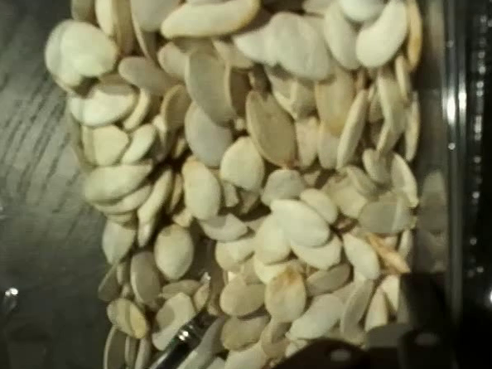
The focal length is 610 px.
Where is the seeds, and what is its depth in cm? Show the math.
Position in the image: (300, 222)
Opposite edges: (282, 201), (319, 245)
Size in the image = √((319 - 282)² + (245 - 201)²) = 57 px
Actual size ≈ 1.9 cm
Distance = focal length · actual size / size in the image = 610 · 1.9 / 57 = 20.3 cm
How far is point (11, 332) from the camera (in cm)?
25.6
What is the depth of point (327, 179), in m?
0.198
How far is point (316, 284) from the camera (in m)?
0.204
